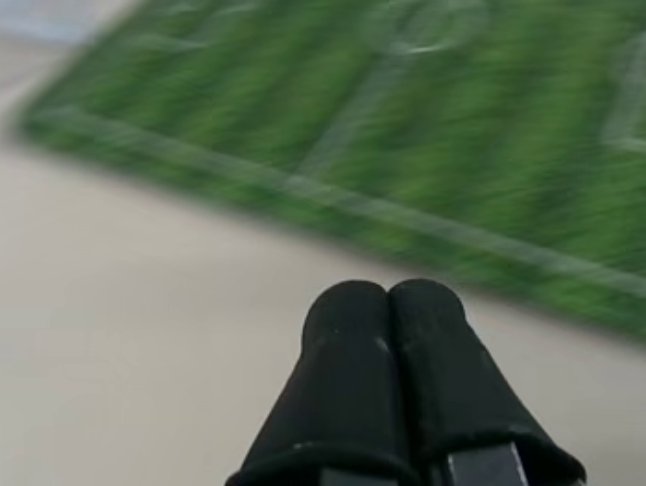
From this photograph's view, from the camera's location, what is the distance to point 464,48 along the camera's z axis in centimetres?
24.3

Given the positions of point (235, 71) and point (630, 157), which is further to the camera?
point (235, 71)

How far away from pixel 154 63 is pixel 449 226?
0.470ft

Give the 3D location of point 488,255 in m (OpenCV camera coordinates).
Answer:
(0.041, 0.003, 0.180)

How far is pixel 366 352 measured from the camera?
0.078 m

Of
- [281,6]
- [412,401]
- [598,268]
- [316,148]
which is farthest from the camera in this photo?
[281,6]

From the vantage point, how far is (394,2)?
0.273 meters

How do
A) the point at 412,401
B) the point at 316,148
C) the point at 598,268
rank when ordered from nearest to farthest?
the point at 412,401 → the point at 598,268 → the point at 316,148

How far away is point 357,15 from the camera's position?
0.892ft

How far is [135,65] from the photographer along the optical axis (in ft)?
0.909

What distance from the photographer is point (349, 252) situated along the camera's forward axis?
191 millimetres

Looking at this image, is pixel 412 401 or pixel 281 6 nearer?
pixel 412 401

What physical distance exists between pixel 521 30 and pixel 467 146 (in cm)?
6.1

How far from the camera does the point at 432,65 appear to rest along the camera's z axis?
24.0 centimetres

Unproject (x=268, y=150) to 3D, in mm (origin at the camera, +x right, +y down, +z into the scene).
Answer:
(-17, -28, 226)

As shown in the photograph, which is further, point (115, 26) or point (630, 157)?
point (115, 26)

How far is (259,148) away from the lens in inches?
8.98

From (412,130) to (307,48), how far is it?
0.211 feet

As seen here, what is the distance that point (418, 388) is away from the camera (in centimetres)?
7.4

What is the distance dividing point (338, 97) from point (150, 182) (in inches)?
2.59

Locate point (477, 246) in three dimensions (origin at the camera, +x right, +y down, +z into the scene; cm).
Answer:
(3.9, 0.1, 18.2)
